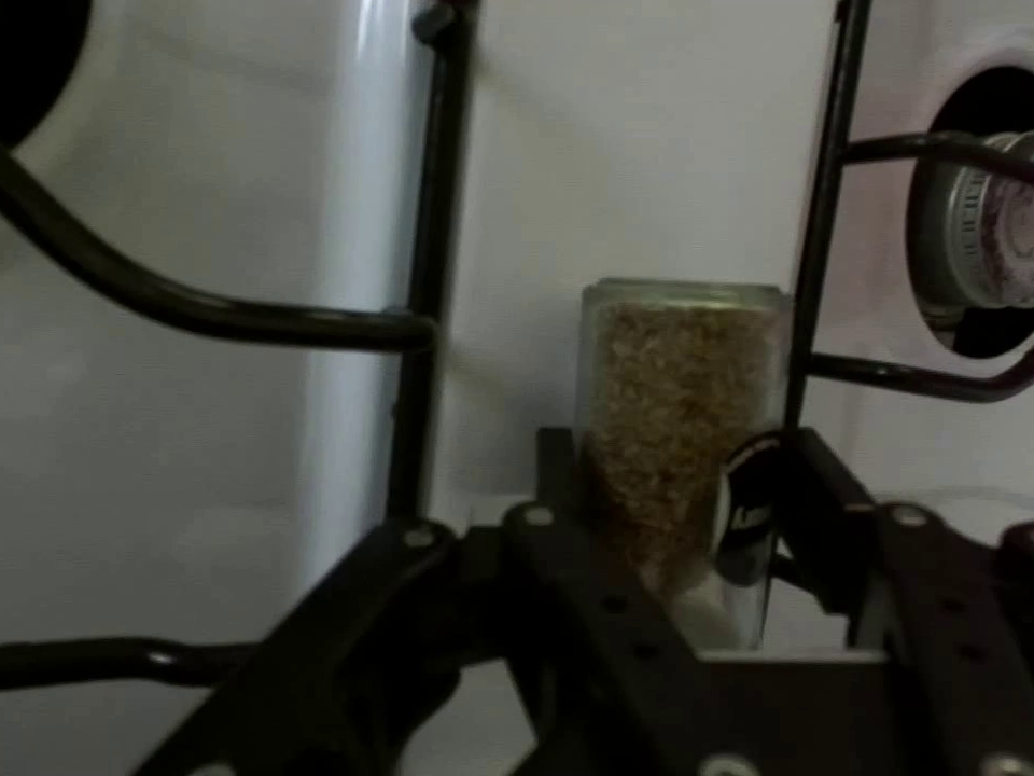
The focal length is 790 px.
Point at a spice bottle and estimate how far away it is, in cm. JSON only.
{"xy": [679, 377], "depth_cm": 14.0}
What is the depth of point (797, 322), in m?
0.21
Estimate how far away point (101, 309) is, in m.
0.16
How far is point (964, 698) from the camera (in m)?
0.08
